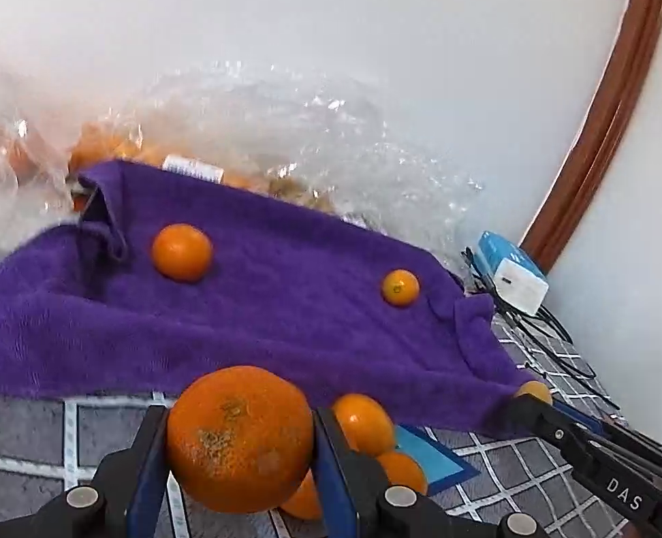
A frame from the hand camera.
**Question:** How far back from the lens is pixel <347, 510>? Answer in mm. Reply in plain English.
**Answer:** Pixel <347, 510> is at a depth of 73 mm.

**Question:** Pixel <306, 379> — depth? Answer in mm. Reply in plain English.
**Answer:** The depth of pixel <306, 379> is 203 mm.

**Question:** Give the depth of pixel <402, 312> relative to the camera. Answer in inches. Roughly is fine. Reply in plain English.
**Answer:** From where the picture was taken, pixel <402, 312> is about 14 in away.

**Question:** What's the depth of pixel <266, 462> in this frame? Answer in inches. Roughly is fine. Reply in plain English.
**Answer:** The camera sees pixel <266, 462> at a depth of 4 in.

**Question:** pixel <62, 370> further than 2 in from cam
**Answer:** yes

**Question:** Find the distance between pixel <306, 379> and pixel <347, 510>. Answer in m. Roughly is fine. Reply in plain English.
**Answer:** In the real scene, pixel <306, 379> and pixel <347, 510> are separated by 0.13 m, point to point.

